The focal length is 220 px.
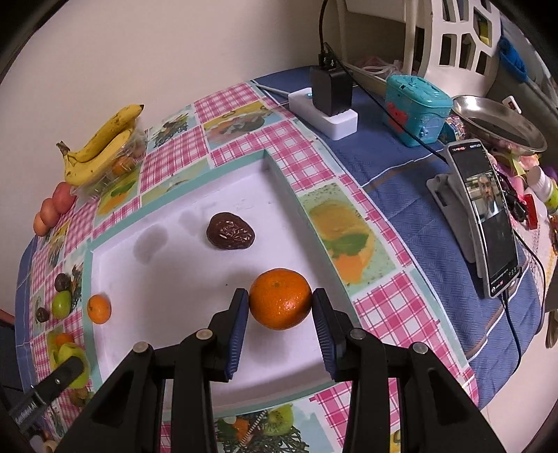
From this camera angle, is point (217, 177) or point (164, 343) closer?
point (164, 343)

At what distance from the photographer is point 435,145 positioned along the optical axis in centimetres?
22.9

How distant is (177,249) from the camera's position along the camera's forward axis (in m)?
0.22

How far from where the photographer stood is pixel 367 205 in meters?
0.21

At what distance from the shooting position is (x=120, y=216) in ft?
0.85

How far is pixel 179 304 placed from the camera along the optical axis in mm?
189

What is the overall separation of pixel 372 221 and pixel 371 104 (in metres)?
0.24

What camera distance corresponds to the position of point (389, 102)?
0.22 metres

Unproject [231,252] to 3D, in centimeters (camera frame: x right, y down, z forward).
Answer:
(-4.5, 1.2, 20.5)

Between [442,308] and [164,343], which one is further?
[164,343]

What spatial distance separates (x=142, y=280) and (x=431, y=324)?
0.30 m

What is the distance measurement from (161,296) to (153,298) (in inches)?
0.50

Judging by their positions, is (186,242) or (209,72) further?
(209,72)

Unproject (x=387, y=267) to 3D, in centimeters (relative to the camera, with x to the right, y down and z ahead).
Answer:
(9.9, 2.5, 17.6)

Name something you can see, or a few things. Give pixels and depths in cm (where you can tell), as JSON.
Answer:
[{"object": "dark wrinkled fruit", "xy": [230, 231], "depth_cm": 18.5}, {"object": "smaller orange", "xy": [98, 308]}]

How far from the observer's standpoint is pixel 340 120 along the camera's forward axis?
0.779 ft

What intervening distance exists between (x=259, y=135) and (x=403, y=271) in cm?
24.3

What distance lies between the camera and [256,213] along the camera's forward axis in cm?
22.0
